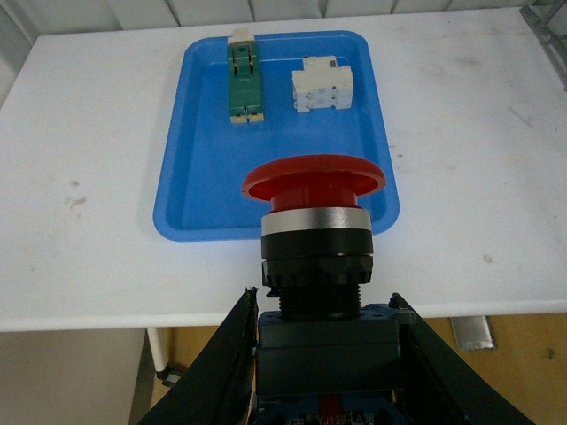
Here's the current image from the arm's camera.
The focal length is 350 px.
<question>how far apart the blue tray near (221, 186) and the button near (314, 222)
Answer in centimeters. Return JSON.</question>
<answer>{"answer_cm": 36.1}</answer>
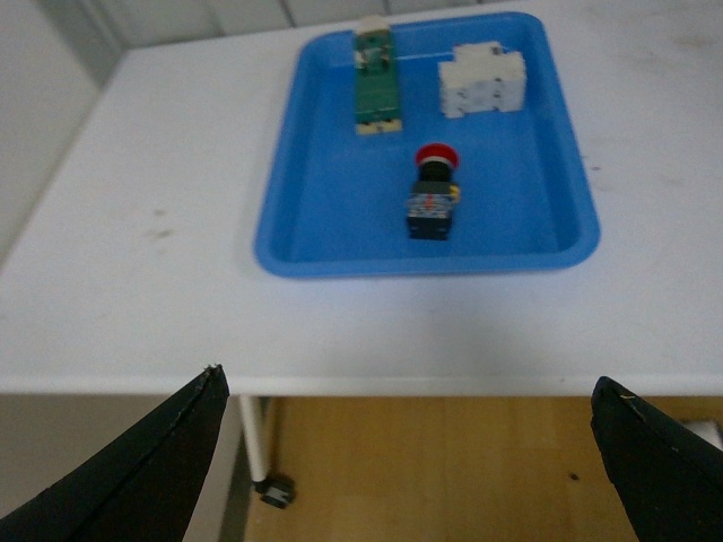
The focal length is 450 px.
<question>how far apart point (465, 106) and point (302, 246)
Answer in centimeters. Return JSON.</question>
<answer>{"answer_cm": 21.4}</answer>
